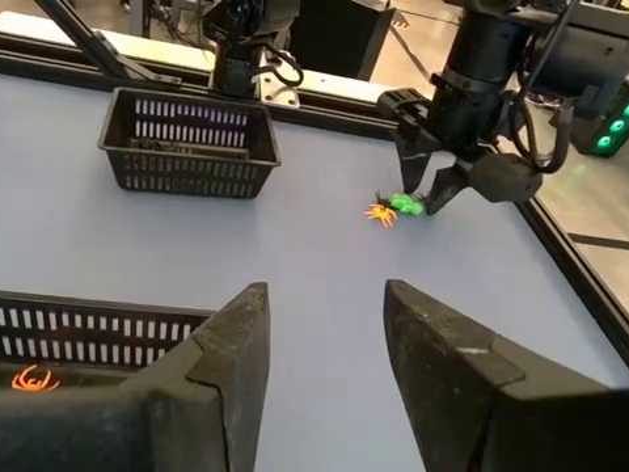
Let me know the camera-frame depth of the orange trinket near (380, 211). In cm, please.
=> 46.0 cm
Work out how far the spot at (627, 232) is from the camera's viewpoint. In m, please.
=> 2.463 m
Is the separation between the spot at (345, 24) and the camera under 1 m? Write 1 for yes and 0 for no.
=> 0
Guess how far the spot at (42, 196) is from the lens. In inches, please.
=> 13.7 in
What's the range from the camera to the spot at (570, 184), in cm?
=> 273.3 cm
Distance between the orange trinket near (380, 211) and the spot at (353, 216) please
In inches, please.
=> 1.4 in
